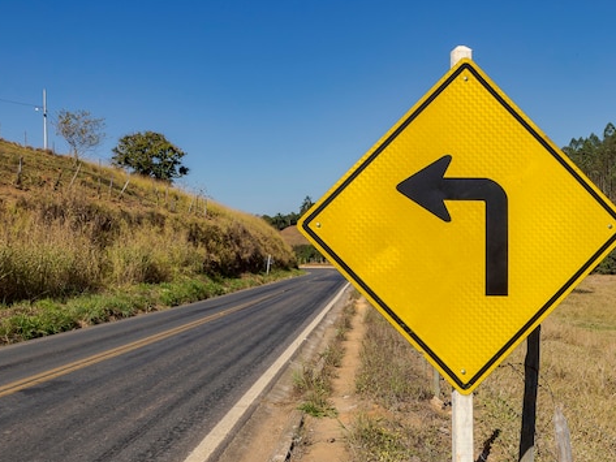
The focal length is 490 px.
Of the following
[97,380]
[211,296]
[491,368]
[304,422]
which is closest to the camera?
[491,368]

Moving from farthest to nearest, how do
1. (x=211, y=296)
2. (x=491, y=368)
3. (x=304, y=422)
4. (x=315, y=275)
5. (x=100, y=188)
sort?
(x=315, y=275)
(x=100, y=188)
(x=211, y=296)
(x=304, y=422)
(x=491, y=368)

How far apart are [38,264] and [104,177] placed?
27.5m

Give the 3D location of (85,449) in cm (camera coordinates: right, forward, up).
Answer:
(-199, 428, -195)

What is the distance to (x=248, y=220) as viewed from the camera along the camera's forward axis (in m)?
52.1

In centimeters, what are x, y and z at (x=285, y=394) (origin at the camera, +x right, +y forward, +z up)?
(-30, 657, -220)

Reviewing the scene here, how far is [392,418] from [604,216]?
12.4 feet

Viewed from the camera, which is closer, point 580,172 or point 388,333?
point 580,172

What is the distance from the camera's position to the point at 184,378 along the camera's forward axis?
692 centimetres

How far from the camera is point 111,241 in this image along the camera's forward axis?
70.1 feet

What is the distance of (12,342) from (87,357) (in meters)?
2.72

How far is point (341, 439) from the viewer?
190 inches

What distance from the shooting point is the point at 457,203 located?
6.46 ft

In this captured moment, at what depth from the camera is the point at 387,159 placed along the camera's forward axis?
6.61ft

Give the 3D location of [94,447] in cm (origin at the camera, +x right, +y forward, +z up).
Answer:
(-194, 435, -196)

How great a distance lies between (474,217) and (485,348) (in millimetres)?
506

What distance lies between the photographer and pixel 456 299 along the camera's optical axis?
1.95 m

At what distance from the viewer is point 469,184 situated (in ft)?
6.48

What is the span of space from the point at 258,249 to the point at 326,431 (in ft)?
124

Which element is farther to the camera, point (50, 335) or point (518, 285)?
point (50, 335)

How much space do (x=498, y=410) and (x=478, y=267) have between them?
4323 millimetres

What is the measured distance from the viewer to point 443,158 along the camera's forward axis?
2005 mm

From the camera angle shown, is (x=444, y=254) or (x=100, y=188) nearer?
(x=444, y=254)
